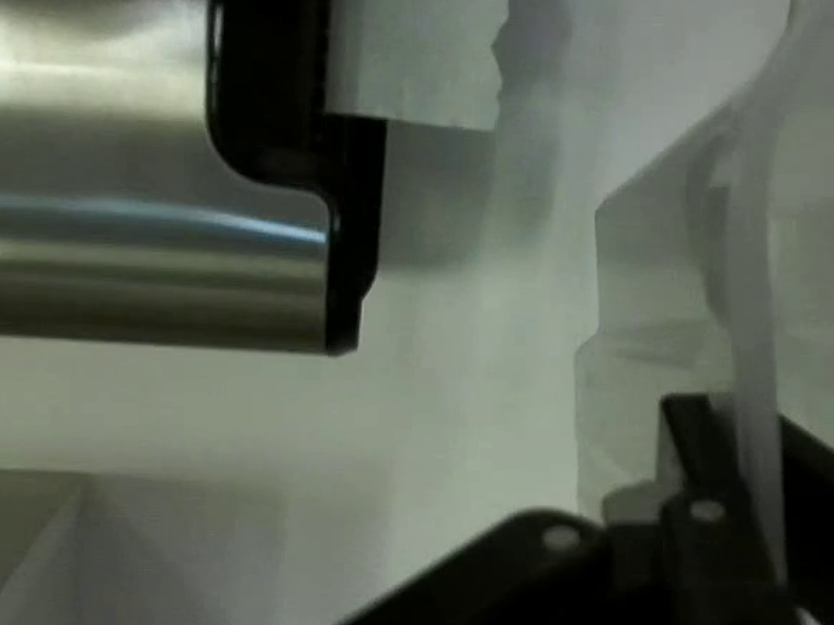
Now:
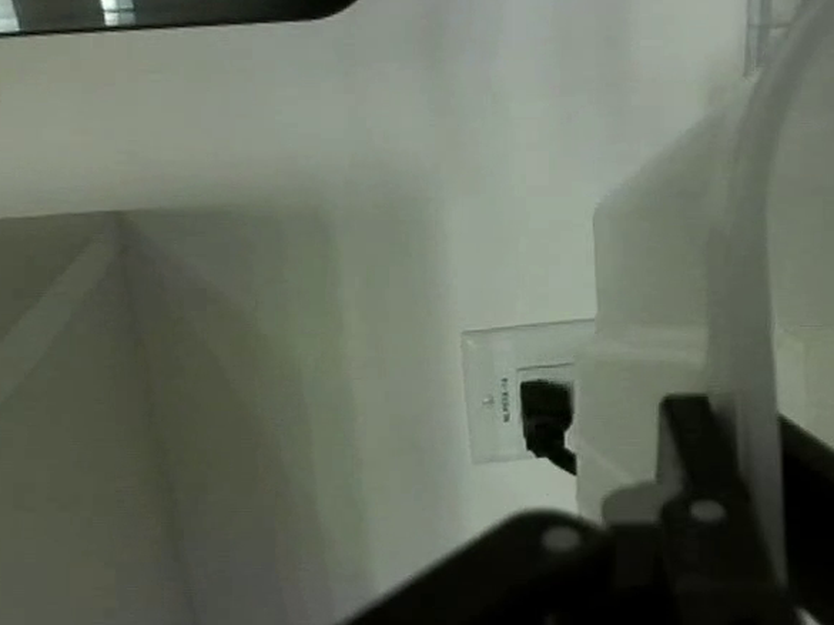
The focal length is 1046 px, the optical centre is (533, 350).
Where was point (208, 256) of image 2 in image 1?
[166, 525]
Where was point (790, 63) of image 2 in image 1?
moved
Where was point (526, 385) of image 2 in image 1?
out of view
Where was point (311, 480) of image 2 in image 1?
out of view
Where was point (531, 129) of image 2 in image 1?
[484, 443]
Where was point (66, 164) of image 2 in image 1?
[47, 429]
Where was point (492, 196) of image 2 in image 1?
[441, 498]
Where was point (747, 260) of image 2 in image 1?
moved
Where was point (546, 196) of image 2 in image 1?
[490, 503]
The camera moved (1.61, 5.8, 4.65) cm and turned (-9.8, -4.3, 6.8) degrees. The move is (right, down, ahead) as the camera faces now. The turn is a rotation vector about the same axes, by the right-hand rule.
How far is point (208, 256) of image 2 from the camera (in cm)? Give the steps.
Same point in image 1: (166, 525)
Lens distortion: small
With the camera's turn undone = (166, 525) rotated by (9.8, 4.3, -6.8) degrees = (269, 379)
Parallax in y = 379 − 256 = 123 px
Pixels from centre = 379 − 350 = 29 px
Depth = (focal length × move down − pixels from centre × move ahead) ÷ parallax = (1046 × 5.8 − 29 × 4.65) ÷ 123 = (6066.8 − 134.85) ÷ 123 = 5931.95 ÷ 123 = 48.2 cm
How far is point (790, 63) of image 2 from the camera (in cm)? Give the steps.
Same point in image 1: it moved, so can't triangulate
Depth ≈ 15.2 cm
